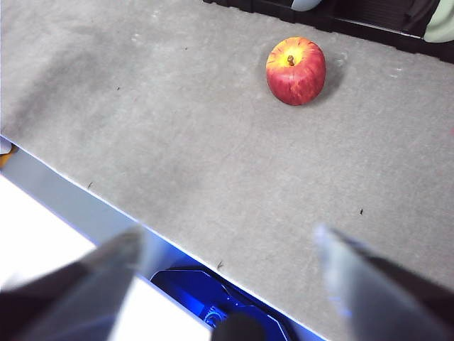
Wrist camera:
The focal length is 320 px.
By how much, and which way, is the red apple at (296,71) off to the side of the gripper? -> 2.8 in right
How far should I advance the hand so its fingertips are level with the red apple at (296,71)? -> 10.0 in
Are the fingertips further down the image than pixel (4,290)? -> no
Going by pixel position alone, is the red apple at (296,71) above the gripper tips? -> yes
